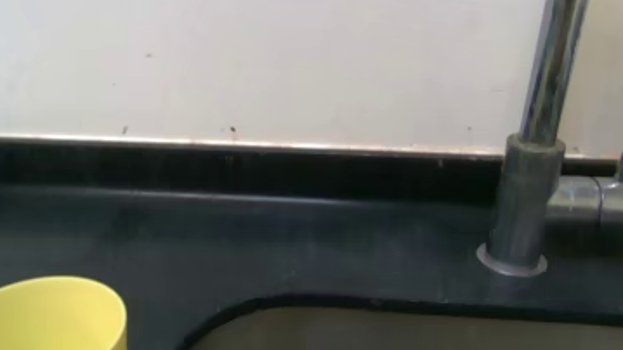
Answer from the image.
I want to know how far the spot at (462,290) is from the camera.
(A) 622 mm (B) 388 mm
(B) 388 mm
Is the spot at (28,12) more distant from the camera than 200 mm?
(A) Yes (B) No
(A) Yes
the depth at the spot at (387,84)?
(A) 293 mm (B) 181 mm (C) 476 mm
(C) 476 mm
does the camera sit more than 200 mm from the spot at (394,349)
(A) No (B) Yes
(B) Yes
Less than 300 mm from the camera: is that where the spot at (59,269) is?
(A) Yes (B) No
(B) No
